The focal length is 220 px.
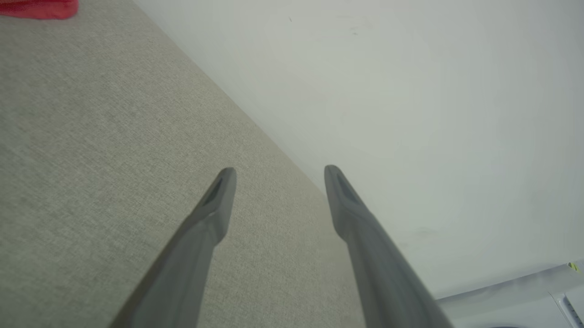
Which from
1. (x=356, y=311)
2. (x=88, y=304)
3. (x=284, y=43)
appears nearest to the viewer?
(x=88, y=304)

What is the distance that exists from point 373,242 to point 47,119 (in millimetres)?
235

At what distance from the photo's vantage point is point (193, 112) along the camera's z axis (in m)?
0.296

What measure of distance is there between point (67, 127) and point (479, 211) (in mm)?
1033

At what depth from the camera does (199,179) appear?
0.242 m

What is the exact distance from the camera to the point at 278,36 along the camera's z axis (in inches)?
19.93

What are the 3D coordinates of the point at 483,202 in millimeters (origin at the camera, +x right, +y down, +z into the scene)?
(648, 155, 725)

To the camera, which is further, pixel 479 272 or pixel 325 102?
pixel 479 272

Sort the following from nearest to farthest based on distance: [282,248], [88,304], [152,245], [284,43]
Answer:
[88,304]
[152,245]
[282,248]
[284,43]

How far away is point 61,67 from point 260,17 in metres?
0.403

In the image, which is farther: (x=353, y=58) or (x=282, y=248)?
(x=353, y=58)

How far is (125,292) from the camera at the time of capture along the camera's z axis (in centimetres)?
14.7

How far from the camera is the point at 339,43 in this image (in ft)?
1.659

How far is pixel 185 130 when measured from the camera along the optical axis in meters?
0.266

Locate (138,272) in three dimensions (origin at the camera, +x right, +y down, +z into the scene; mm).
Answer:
(-111, 85, 158)

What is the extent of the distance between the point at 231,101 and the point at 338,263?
1.137ft

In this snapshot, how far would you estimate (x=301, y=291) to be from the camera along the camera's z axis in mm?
274

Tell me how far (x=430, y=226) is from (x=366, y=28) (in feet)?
2.337

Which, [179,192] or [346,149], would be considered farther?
[346,149]

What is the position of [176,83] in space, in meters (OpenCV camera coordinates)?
(-0.158, -0.102, 0.306)

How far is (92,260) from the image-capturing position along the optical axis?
14.1 cm

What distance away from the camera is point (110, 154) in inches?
7.21

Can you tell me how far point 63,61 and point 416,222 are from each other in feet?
3.135
